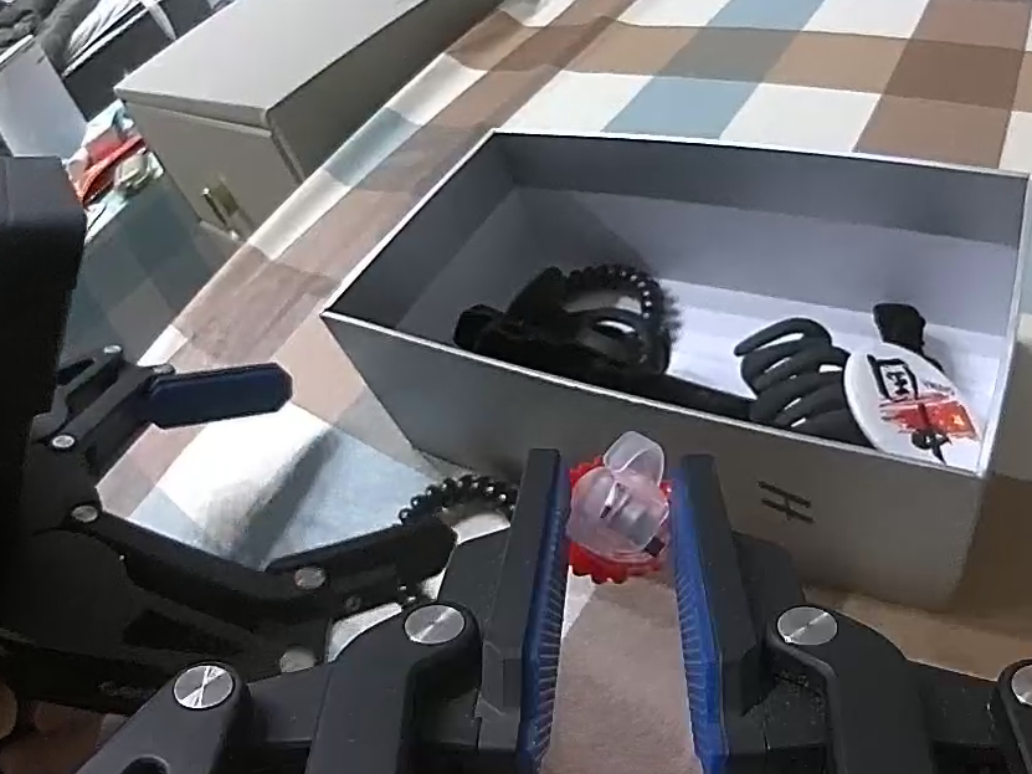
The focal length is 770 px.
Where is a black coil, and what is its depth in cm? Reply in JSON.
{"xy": [789, 365], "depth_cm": 18.2}
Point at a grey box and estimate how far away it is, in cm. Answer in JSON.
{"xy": [258, 96], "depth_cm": 44.6}
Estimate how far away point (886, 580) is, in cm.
16.3
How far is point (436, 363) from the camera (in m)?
0.194
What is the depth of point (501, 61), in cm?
47.9
